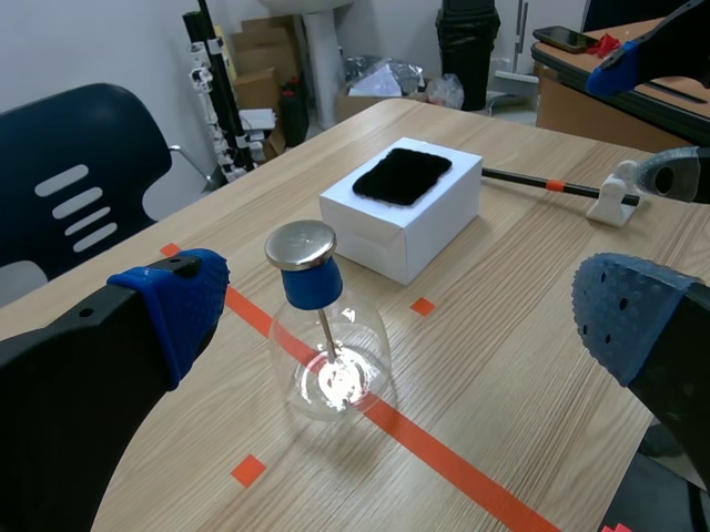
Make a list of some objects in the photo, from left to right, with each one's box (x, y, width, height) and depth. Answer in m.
- dark blue chair: [0, 84, 180, 195], 0.904 m
- white plastic bracket: [189, 42, 22, 27], 1.670 m
- white plastic bracket: [207, 38, 15, 17], 1.689 m
- cardboard box: [231, 28, 69, 56], 2.285 m
- cardboard box: [233, 68, 48, 45], 2.222 m
- cardboard box: [241, 16, 62, 56], 2.284 m
- cardboard box: [262, 122, 24, 40], 2.203 m
- clear glass jar: [266, 221, 126, 199], 0.306 m
- white box: [320, 137, 163, 148], 0.424 m
- cardboard box: [336, 88, 90, 34], 2.215 m
- clear plastic bag: [344, 55, 81, 40], 2.255 m
- clear plastic bag: [425, 73, 40, 37], 2.245 m
- black trash bin: [436, 0, 64, 111], 2.171 m
- black rod: [483, 167, 157, 39], 0.498 m
- smartphone: [532, 25, 66, 29], 0.939 m
- red cloth: [587, 33, 34, 26], 0.867 m
- white plastic bracket: [587, 161, 56, 66], 0.481 m

